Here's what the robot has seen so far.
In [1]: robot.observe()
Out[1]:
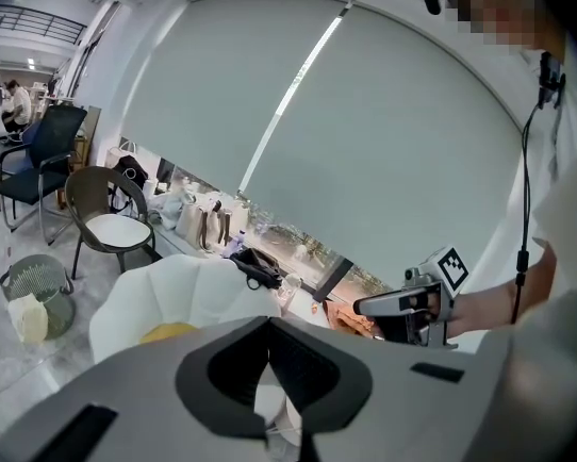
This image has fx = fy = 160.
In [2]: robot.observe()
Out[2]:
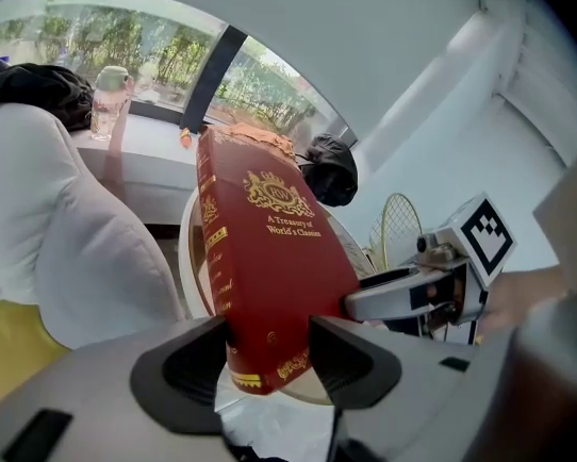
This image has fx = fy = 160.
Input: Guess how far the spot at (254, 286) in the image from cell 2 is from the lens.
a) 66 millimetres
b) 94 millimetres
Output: b)
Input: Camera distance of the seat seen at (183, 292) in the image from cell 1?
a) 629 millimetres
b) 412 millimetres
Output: a)
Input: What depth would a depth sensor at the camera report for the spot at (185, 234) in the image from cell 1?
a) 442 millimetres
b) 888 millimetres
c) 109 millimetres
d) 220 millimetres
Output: b)
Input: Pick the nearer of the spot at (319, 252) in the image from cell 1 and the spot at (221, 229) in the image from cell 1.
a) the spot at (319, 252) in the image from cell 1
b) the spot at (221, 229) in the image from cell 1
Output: b)
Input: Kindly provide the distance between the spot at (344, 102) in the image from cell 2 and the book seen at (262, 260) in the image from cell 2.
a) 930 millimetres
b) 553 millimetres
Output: a)
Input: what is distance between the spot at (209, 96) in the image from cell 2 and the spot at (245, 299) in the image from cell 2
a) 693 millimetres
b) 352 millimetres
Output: a)
